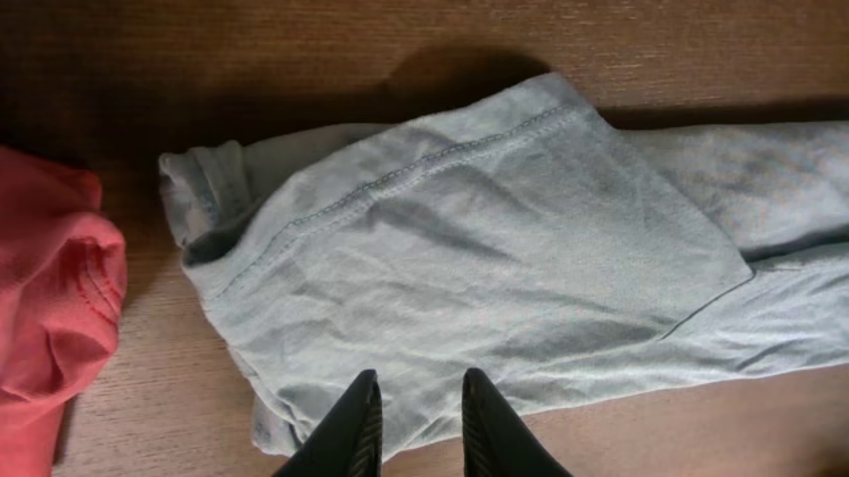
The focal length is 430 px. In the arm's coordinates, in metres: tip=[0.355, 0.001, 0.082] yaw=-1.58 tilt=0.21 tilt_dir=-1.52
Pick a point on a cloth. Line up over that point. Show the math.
Cloth: pixel (484, 243)
Where the gripper would land: (379, 237)
Gap right in the image: about 0.045 m
Gap up in the image: about -0.009 m
Image right, in the arm's axes = (cos(yaw), sin(yaw)) = (cos(-1.58), sin(-1.58)) = (-0.009, -1.000)
Image up, in the arm's axes = (-sin(yaw), cos(yaw)) = (1.000, -0.009)
Move = gap right * image right + gap up * image up = 0.045 * (-0.009, -1.000) + (-0.009) * (1.000, -0.009) = (-0.009, -0.045) m
New position = tip + move = (0.355, 0.001) + (-0.009, -0.045) = (0.346, -0.044) m
Distance to move = sqrt((-0.009)^2 + (-0.045)^2) = 0.046 m
Lined up already (within 0.02 m)? 0.046 >= 0.02, so no
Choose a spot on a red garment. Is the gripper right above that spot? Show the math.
Red garment: pixel (57, 204)
Where the gripper would land: (379, 237)
Gap right in the image: about -0.086 m
Gap up in the image: about 0.031 m
Image right, in the arm's axes = (cos(yaw), sin(yaw)) = (cos(-1.58), sin(-1.58)) = (-0.009, -1.000)
Image up, in the arm's axes = (-sin(yaw), cos(yaw)) = (1.000, -0.009)
Move = gap right * image right + gap up * image up = -0.086 * (-0.009, -1.000) + 0.031 * (1.000, -0.009) = (0.032, 0.086) m
New position = tip + move = (0.355, 0.001) + (0.032, 0.086) = (0.387, 0.087) m
Distance to move = sqrt(0.032^2 + 0.086^2) = 0.092 m
Lined up (within 0.02 m)? 0.092 >= 0.02, so no
